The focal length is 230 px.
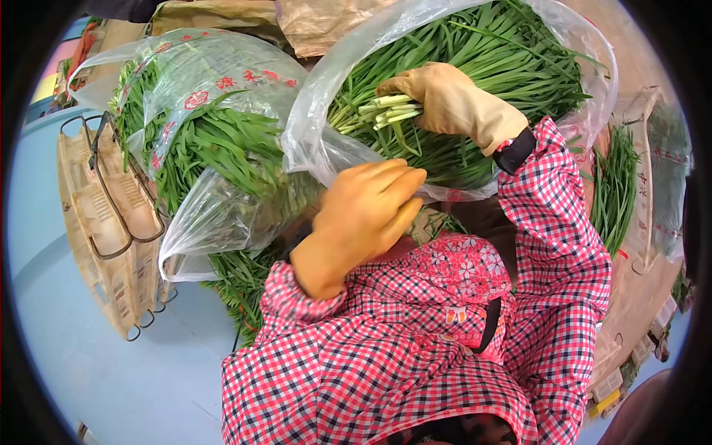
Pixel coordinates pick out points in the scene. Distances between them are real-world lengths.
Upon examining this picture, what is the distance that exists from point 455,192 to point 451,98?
19.9cm

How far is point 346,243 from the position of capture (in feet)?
0.724

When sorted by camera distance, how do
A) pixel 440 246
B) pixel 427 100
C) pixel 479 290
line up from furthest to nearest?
pixel 440 246 → pixel 479 290 → pixel 427 100

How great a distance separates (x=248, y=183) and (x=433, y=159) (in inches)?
12.62

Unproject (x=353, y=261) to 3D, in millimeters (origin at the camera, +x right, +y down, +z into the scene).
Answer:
(-2, 34, 230)

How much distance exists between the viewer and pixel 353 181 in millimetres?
221

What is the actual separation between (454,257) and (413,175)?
177 mm

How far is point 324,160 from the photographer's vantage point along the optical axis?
25.5 cm

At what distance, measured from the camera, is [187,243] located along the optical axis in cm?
23.3

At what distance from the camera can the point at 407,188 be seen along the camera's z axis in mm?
218

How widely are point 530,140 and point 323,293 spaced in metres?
0.294

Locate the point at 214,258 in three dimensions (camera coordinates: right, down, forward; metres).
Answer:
(-0.235, 0.051, 0.329)

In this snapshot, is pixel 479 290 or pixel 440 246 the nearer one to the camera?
pixel 479 290

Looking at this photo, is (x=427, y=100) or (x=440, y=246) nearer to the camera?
(x=427, y=100)

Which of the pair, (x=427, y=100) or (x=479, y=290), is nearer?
(x=427, y=100)

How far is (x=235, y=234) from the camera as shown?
283 mm

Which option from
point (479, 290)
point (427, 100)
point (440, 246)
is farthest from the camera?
point (440, 246)

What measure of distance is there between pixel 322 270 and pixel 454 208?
438mm

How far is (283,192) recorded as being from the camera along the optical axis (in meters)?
0.379

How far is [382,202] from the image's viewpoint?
0.206 m

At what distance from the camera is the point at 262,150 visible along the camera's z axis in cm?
27.4

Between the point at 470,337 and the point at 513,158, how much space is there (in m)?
0.262

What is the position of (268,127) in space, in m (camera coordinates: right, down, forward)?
(-0.130, -0.152, 0.304)
